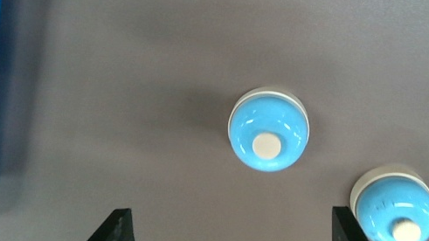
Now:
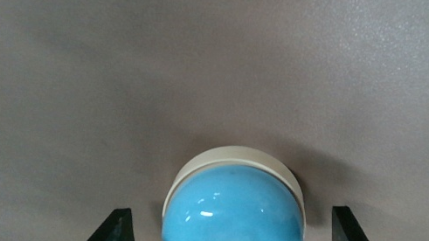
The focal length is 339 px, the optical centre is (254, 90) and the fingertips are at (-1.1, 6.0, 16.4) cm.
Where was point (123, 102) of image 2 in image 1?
[195, 72]
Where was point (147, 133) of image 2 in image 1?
[212, 87]
